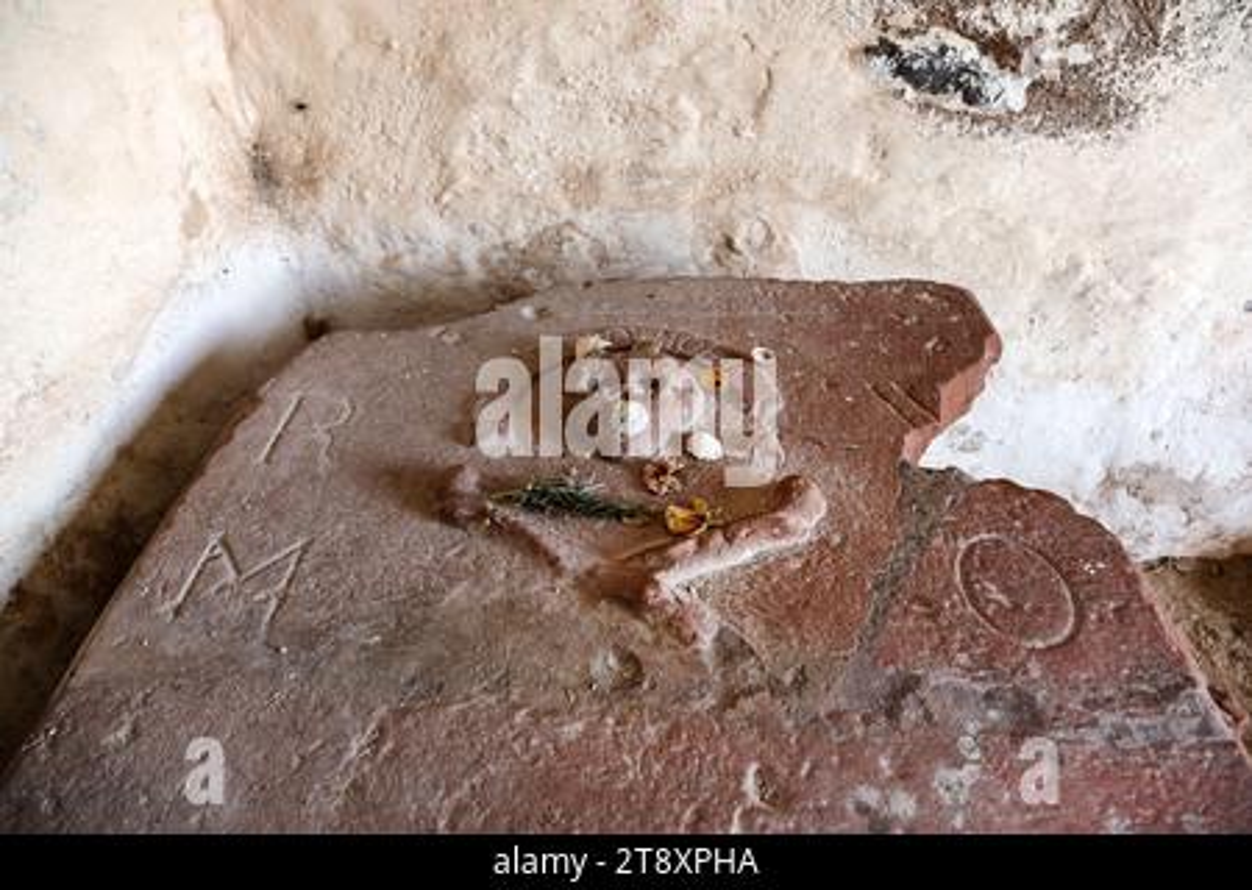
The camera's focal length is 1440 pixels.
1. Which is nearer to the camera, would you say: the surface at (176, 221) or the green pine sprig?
green pine sprig
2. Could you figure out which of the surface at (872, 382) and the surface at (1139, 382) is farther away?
surface at (1139, 382)
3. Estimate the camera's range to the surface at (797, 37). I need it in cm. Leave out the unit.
125
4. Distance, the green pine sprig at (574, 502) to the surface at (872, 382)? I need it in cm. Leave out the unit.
27
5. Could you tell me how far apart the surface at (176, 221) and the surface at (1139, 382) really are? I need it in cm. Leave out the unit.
90
